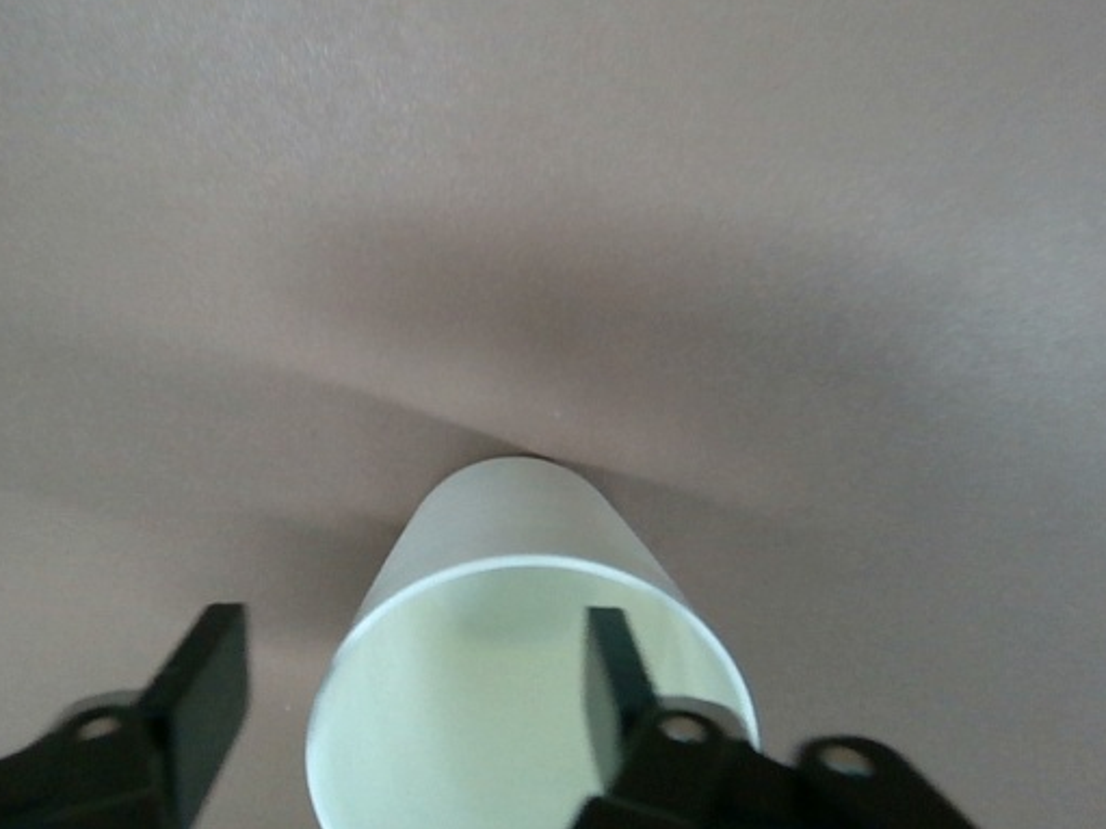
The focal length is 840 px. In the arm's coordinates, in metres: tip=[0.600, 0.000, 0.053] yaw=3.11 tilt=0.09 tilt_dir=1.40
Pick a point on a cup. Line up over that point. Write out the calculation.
Cup: pixel (446, 745)
Where the gripper would land: (429, 552)
Error right in the picture ≈ 0.006 m
Error up in the picture ≈ -0.027 m
Picture right, in the arm's axes = (cos(yaw), sin(yaw)) = (cos(3.11), sin(3.11)) = (-1.000, 0.032)
Picture up, in the arm's axes = (-sin(yaw), cos(yaw)) = (-0.032, -1.000)
Move = error right × picture right + error up × picture up = 0.006 × (-1.000, 0.032) + (-0.027) × (-0.032, -1.000) = (-0.005, 0.027) m
Target = tip + move = (0.600, 0.000) + (-0.005, 0.027) = (0.595, 0.027) m
Length of the move = √((-0.005)² + 0.027²) = 0.027 m
Lined up already (within 0.02 m)? 0.027 ≥ 0.02, so no
